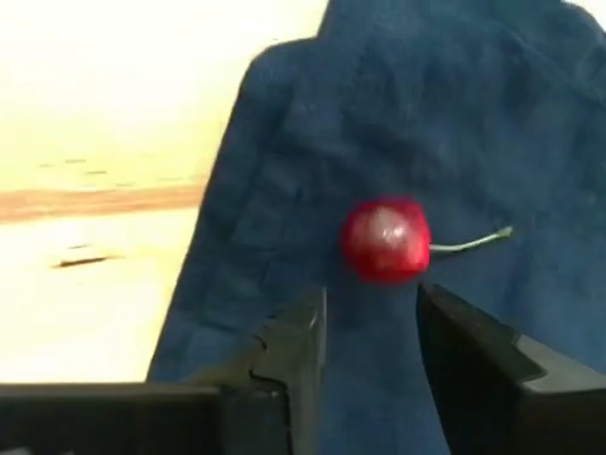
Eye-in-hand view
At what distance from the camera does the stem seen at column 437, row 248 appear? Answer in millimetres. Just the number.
115

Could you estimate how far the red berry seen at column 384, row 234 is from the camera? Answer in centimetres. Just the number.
10.2

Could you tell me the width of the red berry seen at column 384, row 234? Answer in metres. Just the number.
0.023

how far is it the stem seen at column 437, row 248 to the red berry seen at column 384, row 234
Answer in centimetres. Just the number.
2.1

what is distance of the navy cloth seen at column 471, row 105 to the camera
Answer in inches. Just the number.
4.0

